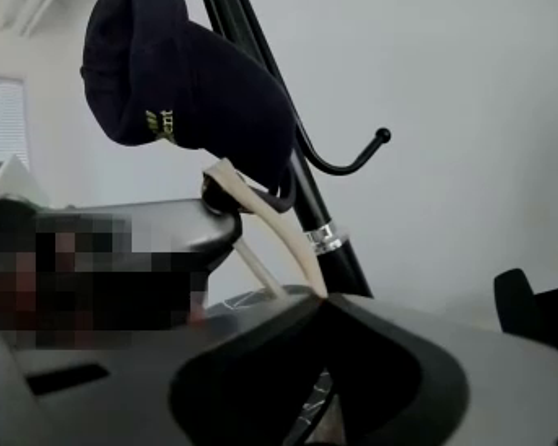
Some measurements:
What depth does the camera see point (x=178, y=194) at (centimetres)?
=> Roughly 102.2 cm
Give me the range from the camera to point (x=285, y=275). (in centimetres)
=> Roughly 93.3 cm
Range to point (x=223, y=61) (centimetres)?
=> Roughly 14.9 cm
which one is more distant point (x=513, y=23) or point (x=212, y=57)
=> Point (x=513, y=23)
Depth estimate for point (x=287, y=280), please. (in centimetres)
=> Roughly 93.4 cm
